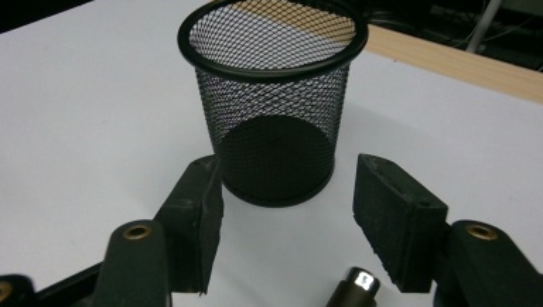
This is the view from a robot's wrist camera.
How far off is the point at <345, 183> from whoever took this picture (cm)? 20.5 centimetres.
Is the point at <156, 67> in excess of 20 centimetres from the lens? Yes.
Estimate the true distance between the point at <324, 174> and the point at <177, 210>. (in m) 0.144 metres.
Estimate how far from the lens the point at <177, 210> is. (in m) 0.061 metres.
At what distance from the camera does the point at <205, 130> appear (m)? 0.243 metres.
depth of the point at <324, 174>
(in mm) 195 millimetres.
